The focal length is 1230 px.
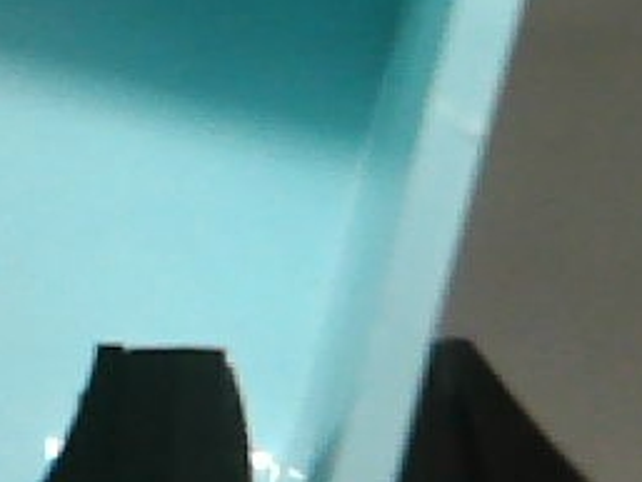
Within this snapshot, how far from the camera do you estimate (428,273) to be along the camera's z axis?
0.100m

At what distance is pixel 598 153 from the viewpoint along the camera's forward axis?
1.284 metres

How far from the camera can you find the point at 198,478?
0.315ft

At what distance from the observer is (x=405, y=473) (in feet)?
0.308

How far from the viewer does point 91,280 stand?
0.213m

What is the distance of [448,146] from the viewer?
0.336ft

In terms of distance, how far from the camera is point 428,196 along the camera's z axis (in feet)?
0.333

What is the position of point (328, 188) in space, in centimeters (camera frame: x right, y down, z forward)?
(0.1, -1.0, 22.8)

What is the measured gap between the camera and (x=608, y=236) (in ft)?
4.149

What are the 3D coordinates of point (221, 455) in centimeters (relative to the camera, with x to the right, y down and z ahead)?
(-0.8, 1.7, 9.9)

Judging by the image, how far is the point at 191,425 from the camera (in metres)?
0.101
